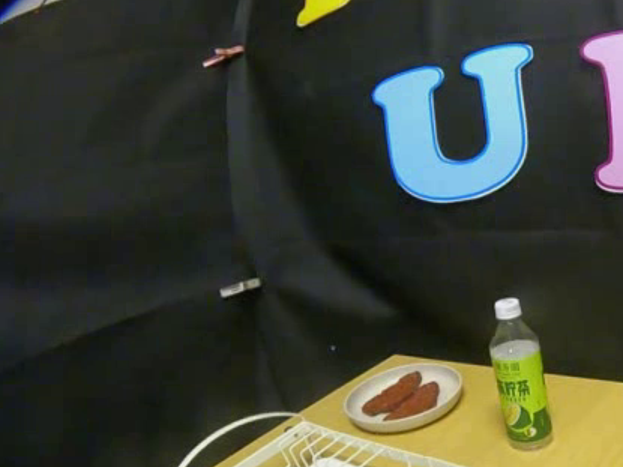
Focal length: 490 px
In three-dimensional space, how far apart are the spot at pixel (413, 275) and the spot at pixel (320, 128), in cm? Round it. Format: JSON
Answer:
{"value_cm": 43}
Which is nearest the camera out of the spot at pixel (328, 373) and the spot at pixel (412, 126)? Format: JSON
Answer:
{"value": "spot at pixel (412, 126)"}
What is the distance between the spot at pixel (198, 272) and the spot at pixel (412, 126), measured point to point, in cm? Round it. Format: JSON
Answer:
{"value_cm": 59}
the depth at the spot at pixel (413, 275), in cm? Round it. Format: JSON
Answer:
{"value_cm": 92}
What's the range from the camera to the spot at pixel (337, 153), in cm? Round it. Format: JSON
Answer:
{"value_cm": 103}
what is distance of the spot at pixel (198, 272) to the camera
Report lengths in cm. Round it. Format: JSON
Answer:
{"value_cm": 114}
